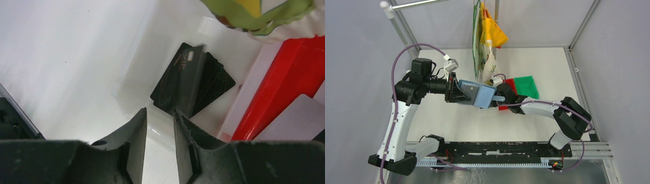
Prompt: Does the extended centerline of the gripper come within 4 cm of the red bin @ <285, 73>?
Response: no

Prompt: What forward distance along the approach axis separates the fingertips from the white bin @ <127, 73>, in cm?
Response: 3.9

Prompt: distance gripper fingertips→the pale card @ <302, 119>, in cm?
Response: 14.6

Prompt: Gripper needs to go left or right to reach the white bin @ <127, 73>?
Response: left

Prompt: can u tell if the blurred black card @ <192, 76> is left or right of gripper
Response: right

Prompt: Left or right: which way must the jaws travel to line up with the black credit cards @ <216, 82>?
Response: right

